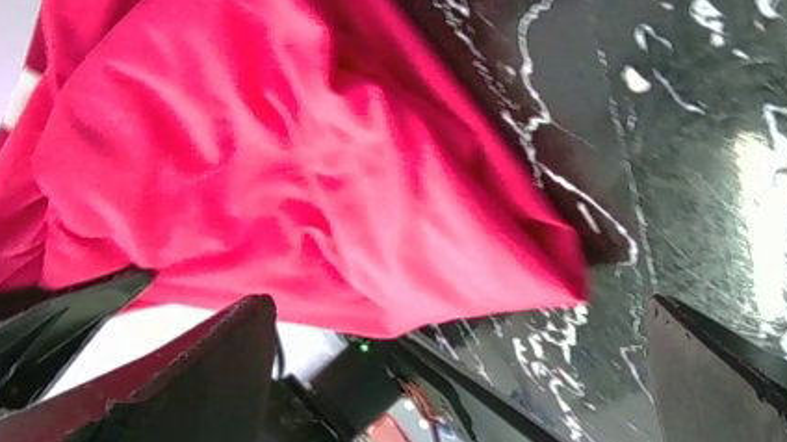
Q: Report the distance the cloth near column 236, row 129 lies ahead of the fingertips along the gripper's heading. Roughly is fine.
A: 10 centimeters
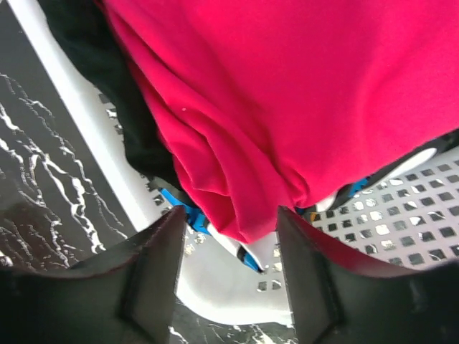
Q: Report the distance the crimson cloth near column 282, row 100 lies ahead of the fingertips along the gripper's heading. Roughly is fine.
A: 6 centimeters
